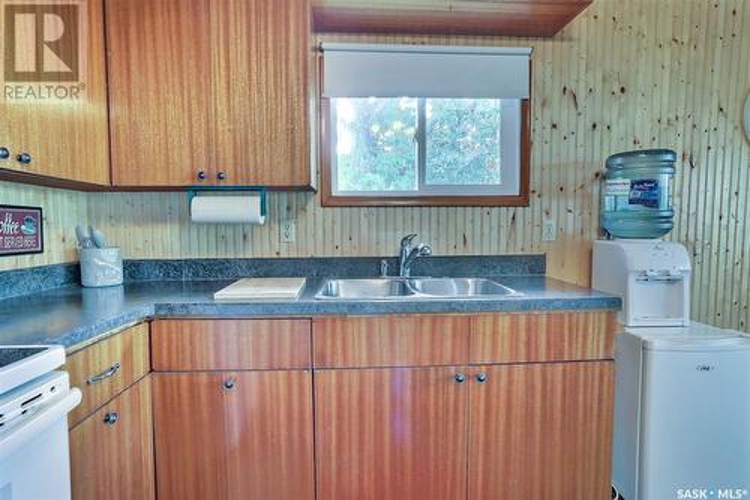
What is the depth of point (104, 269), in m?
1.763
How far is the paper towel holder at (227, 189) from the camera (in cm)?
190.8
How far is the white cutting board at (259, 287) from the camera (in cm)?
156.2
